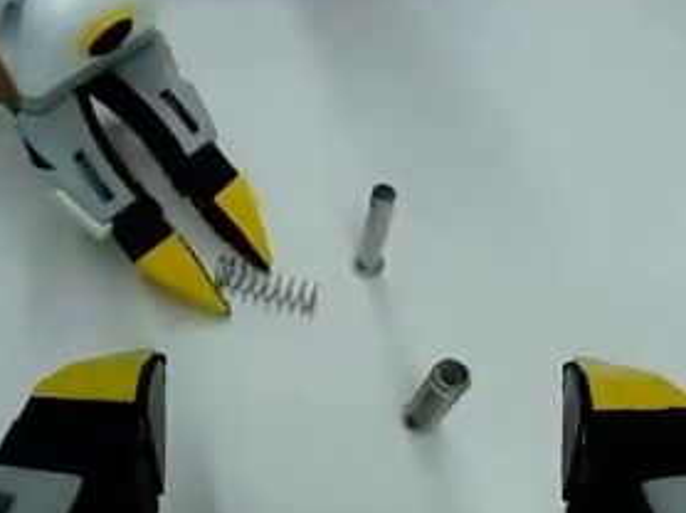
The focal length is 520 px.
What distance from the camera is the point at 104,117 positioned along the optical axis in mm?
318

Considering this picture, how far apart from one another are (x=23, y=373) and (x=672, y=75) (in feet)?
1.91

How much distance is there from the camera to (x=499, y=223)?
0.30 metres

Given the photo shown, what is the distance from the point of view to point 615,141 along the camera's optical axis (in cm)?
35.9

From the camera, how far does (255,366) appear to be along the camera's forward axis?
241 millimetres

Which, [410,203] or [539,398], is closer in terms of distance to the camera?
[539,398]

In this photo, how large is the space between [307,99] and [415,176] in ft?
0.32

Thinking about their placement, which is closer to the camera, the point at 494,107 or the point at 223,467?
the point at 223,467

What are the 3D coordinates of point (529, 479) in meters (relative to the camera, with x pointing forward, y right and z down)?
(0.219, 0.084, 0.108)

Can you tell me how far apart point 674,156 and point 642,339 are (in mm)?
185

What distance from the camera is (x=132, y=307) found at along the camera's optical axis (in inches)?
9.82

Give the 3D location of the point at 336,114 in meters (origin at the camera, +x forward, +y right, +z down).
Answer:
(0.345, -0.004, -0.096)

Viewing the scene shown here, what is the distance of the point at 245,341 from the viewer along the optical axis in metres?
0.25

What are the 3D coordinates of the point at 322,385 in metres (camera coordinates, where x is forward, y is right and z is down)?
(0.239, -0.010, 0.061)

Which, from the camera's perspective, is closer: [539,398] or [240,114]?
[539,398]

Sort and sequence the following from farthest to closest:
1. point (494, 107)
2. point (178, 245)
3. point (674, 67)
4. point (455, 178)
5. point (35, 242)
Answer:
1. point (674, 67)
2. point (494, 107)
3. point (455, 178)
4. point (35, 242)
5. point (178, 245)

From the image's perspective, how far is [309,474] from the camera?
0.705 ft

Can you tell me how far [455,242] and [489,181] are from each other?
0.06 m

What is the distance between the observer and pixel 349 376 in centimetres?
24.3

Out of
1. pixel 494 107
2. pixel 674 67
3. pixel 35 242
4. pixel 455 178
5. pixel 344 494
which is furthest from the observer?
pixel 674 67

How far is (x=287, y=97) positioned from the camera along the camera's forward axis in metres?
0.35

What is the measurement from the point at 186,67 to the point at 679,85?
46.0cm

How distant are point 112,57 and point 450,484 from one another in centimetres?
24.3
